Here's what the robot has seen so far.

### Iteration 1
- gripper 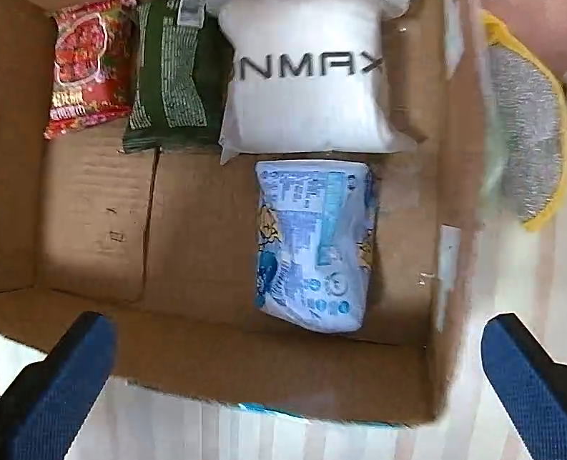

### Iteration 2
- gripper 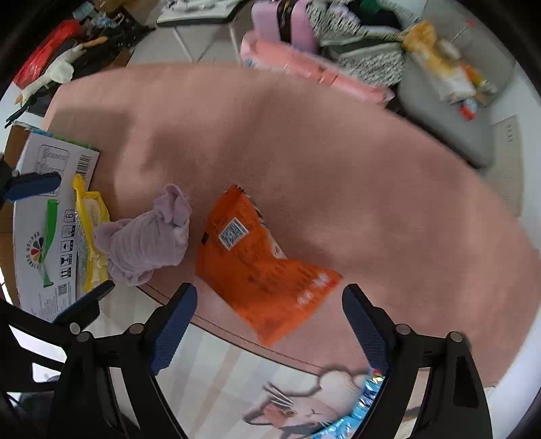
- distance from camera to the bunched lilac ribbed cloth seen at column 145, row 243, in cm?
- approx. 13.8 centimeters
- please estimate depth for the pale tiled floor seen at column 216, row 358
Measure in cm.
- approx. 17.6 centimeters
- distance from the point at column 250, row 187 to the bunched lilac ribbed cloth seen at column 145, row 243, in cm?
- approx. 9.2 centimeters

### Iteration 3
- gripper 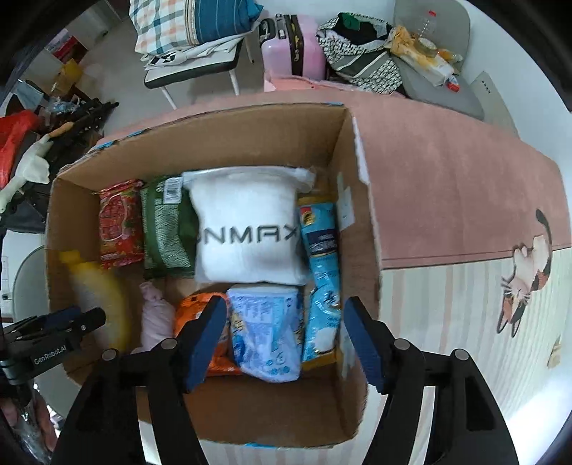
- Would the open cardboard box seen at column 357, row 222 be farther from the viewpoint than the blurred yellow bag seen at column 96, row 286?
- no
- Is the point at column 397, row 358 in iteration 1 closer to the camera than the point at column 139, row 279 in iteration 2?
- no
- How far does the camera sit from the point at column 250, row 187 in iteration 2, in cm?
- approx. 15.8 centimeters
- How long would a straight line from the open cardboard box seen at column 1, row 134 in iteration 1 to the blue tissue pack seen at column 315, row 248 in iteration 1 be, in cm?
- approx. 26.0 centimeters
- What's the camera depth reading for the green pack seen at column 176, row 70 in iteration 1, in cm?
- approx. 26.2 centimeters
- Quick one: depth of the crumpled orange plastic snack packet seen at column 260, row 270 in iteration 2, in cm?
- approx. 13.8 centimeters
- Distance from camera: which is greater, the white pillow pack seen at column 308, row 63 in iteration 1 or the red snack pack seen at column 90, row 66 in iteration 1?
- the red snack pack
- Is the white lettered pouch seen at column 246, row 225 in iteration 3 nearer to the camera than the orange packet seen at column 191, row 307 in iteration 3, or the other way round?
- the white lettered pouch
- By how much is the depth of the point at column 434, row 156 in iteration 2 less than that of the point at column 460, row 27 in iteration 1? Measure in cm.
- 4.8 centimeters
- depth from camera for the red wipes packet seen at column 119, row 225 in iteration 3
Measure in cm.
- approx. 20.5 centimeters
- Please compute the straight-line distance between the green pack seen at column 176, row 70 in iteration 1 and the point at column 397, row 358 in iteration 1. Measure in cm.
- approx. 22.1 centimeters
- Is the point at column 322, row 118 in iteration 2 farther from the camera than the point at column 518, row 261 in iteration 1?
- no
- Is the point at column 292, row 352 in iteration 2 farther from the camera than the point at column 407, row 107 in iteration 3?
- no
